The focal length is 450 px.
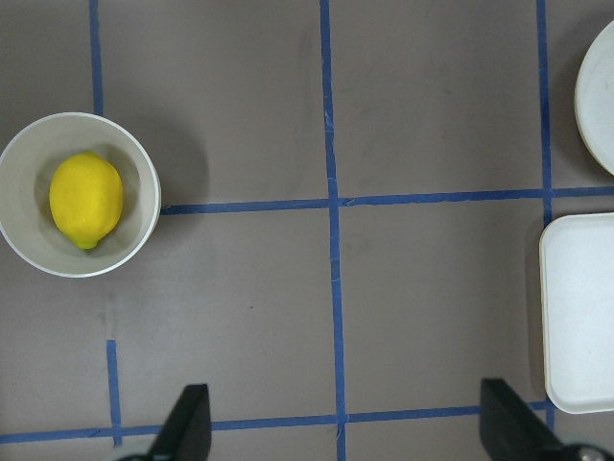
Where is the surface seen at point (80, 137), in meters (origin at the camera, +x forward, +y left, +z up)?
(0.438, 0.225, 0.091)

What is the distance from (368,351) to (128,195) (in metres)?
0.309

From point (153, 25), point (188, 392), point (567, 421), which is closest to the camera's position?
point (188, 392)

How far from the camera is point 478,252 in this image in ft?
1.616

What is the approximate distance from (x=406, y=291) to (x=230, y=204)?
0.703 ft

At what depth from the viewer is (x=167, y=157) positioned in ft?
1.566

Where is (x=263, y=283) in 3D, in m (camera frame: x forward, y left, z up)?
(0.486, 0.050, -0.058)

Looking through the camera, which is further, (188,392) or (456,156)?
(456,156)

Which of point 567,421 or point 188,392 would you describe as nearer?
point 188,392

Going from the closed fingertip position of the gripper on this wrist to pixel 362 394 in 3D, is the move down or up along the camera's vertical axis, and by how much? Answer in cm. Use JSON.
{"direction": "down", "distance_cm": 12.3}

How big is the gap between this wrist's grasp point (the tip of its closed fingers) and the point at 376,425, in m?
0.376

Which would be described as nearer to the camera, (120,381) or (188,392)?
(188,392)

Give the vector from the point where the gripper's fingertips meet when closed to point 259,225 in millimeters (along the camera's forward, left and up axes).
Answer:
(323, 65, 63)

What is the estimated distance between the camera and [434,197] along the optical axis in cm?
48.9

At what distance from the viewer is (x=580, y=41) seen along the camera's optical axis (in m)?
0.487

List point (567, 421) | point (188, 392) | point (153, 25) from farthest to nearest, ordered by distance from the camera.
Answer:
1. point (567, 421)
2. point (153, 25)
3. point (188, 392)

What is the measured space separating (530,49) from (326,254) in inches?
12.43

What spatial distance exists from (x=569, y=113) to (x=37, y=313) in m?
0.618

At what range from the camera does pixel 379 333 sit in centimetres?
49.2

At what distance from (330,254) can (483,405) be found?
1.138 ft

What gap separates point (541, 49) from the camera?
486 mm

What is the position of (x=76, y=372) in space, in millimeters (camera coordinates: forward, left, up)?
(482, 252, -153)

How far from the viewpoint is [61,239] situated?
1.470 feet

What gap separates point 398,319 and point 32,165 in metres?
0.405

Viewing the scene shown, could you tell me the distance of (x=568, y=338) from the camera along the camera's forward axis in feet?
1.629

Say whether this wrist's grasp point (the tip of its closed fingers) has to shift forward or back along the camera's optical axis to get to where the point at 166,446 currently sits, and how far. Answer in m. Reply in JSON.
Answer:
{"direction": "back", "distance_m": 0.048}

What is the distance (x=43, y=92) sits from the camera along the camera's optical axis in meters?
0.470
